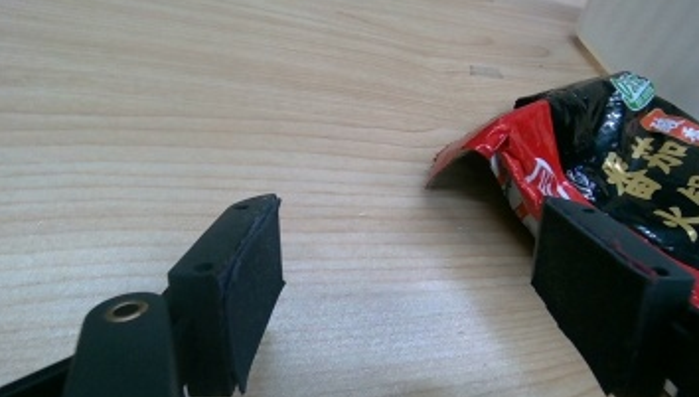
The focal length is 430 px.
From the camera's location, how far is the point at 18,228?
12.0cm

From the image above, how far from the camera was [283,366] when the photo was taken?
0.364 ft

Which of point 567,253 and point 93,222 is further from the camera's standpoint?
point 93,222

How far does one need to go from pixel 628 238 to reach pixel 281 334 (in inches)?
3.38

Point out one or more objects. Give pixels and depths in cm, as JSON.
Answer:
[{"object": "packet", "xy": [640, 176], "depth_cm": 17.6}]

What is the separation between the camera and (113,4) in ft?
0.646

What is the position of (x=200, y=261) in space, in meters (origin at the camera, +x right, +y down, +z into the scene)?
(-0.024, 0.010, 0.071)

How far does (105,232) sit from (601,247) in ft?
0.411

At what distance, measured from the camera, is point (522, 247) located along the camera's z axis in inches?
6.20

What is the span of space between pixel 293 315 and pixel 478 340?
57 millimetres

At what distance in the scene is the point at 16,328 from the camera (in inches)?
4.08

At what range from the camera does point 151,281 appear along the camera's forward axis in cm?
11.8

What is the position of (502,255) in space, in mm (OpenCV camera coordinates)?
(55, 21, 152)

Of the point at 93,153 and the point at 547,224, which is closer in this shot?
the point at 547,224

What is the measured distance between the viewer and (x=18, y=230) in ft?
0.391

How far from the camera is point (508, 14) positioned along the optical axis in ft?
0.988

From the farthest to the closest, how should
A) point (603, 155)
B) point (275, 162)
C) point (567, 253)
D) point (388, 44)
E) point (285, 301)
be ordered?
1. point (388, 44)
2. point (603, 155)
3. point (275, 162)
4. point (285, 301)
5. point (567, 253)

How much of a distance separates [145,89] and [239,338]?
128 mm
